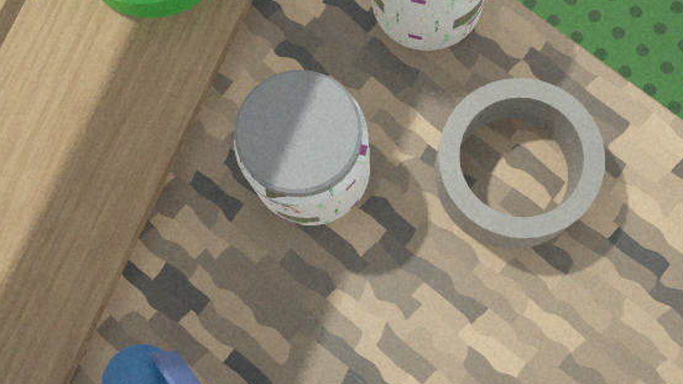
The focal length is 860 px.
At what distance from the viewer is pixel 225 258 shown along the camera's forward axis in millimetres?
578

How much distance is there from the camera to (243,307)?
22.46 inches

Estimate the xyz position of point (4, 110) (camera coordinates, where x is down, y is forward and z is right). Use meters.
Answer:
(-0.056, 0.594, -0.233)

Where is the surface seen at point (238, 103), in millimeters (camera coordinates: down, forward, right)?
(-62, 599, -72)

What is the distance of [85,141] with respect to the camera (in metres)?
0.586

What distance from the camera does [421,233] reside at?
57.5 centimetres

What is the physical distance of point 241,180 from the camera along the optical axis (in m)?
0.588

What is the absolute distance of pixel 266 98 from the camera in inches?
19.52

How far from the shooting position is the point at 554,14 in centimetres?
144.1

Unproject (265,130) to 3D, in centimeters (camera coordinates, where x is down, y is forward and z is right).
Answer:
(-3.5, 49.2, -4.3)

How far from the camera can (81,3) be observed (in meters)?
0.607

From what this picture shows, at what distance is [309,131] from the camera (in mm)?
490
